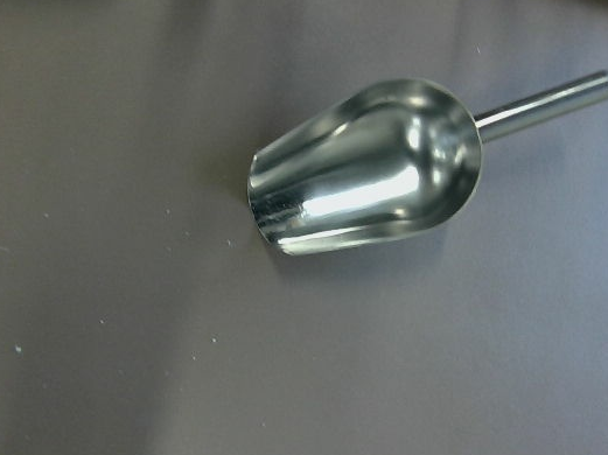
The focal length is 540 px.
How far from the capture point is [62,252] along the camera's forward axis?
0.340 meters

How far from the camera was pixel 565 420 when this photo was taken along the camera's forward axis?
1.205 ft

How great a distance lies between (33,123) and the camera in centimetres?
34.7

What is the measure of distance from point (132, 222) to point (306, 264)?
0.116 m

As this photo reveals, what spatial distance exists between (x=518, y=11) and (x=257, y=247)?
0.262 m

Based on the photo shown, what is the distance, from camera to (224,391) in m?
0.342

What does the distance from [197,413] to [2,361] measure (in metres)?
0.122

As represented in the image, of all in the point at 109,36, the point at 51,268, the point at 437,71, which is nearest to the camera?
the point at 51,268

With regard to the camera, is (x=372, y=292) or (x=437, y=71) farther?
(x=437, y=71)

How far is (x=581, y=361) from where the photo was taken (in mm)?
374

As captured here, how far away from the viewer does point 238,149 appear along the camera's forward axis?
36.2 cm

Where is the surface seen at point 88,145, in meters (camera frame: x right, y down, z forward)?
(-0.140, -0.053, 0.349)

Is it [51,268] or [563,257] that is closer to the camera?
[51,268]

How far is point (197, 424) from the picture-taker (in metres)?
0.338

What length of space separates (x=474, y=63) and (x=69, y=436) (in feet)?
1.206

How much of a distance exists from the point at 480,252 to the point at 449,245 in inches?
0.87

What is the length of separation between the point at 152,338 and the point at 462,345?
0.671 ft

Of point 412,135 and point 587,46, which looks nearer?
point 412,135

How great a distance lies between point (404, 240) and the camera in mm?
368

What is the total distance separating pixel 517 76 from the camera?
394 mm

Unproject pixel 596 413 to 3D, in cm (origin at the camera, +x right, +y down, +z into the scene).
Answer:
(20.2, 12.8, 37.1)

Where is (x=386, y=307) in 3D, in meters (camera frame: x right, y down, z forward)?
(0.055, 0.054, 0.361)

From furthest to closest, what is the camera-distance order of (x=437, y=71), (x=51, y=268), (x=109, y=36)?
(x=437, y=71)
(x=109, y=36)
(x=51, y=268)
